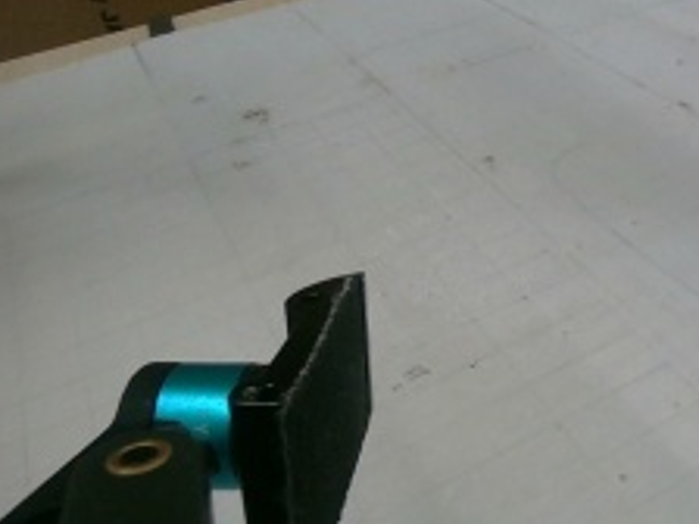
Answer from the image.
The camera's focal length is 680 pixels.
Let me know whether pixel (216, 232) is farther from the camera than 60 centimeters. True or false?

false

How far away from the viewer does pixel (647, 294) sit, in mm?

254 millimeters

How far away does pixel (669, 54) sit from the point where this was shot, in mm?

406 millimeters

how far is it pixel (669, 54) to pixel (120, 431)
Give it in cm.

42.7 centimeters

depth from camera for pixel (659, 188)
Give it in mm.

305 millimeters

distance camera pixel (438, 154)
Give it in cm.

36.5 centimeters

